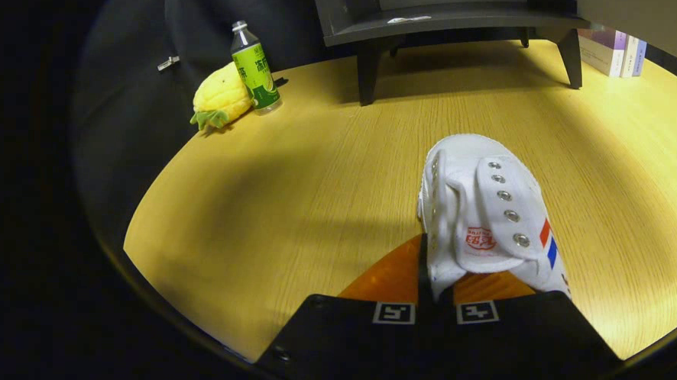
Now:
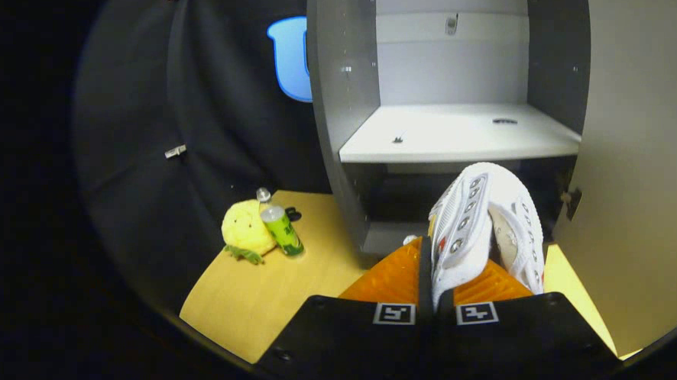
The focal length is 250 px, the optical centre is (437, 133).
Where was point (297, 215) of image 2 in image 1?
[284, 81]
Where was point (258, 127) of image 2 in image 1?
[250, 12]
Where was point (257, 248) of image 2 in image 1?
[225, 106]
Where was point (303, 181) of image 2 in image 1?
[293, 59]
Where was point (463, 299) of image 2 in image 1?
on the gripper
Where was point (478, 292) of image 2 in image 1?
on the gripper
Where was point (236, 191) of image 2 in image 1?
hidden
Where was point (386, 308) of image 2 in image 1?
on the gripper
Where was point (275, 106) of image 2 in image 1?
out of view
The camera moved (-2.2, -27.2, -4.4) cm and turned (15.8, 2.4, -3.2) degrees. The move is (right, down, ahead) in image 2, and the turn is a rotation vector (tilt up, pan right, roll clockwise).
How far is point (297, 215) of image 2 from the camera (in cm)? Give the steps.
Match in image 1: (284, 81)
Lens distortion: too large to triangulate
Depth by eye ≈ 57.7 cm
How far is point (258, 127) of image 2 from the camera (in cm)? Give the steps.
Match in image 1: (250, 12)
Lens distortion: too large to triangulate
Depth by eye ≈ 61.5 cm
